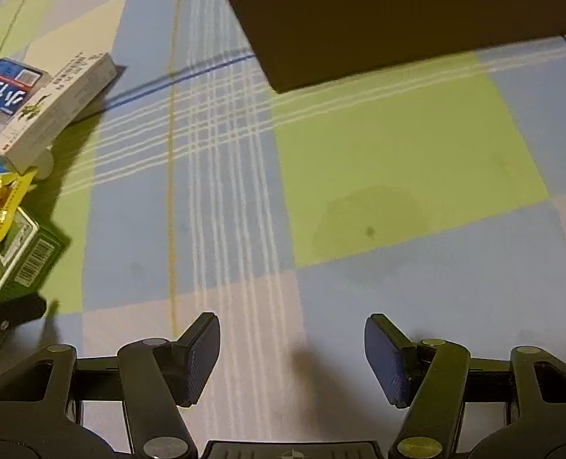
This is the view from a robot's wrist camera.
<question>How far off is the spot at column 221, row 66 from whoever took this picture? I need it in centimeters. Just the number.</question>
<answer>31.5</answer>
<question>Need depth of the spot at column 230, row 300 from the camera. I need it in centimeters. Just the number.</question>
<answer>23.9</answer>
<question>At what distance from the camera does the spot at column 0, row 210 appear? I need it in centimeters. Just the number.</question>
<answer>28.2</answer>
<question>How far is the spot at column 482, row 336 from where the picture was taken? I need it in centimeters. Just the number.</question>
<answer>19.2</answer>
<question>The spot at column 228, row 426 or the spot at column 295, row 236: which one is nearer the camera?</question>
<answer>spot at column 228, row 426</answer>
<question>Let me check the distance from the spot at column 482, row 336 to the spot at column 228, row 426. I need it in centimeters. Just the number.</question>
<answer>13.6</answer>
